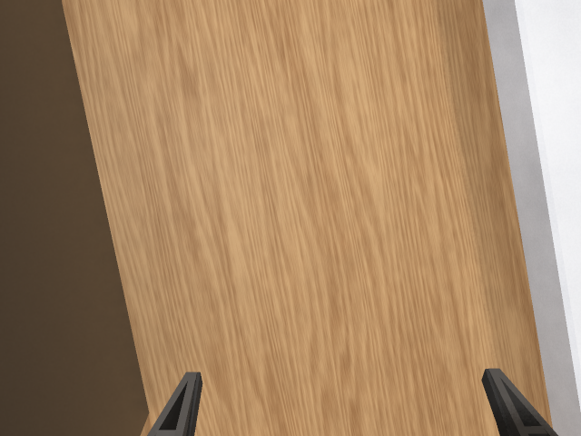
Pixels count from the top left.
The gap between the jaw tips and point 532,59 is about 17 cm.
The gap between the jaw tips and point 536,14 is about 18 cm.
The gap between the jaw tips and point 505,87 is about 18 cm.
